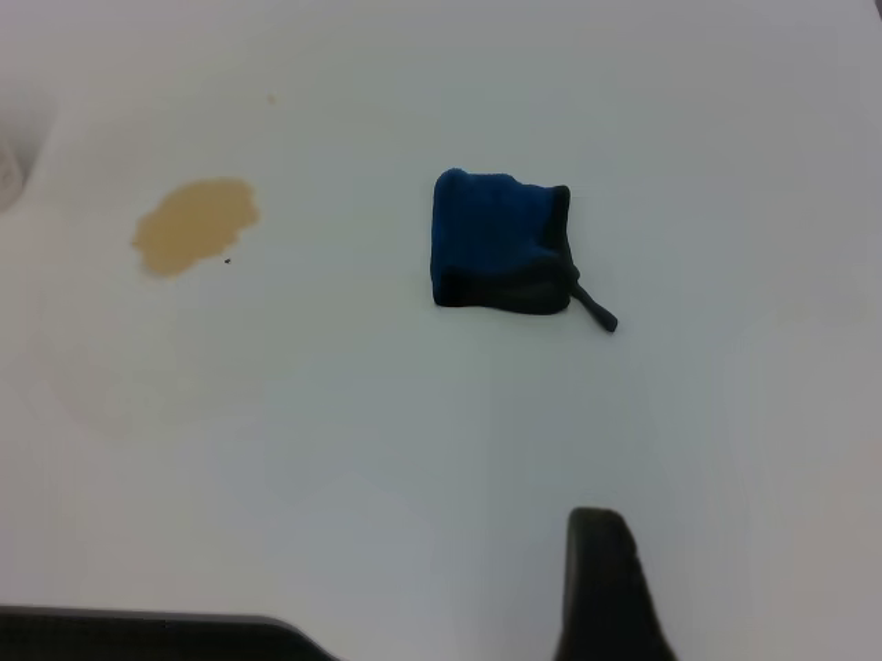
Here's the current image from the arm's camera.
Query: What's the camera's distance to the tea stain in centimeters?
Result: 61.6
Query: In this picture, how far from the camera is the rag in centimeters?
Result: 58.3
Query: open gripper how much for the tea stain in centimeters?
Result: 9.0
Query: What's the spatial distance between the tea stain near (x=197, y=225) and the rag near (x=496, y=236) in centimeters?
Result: 21.9
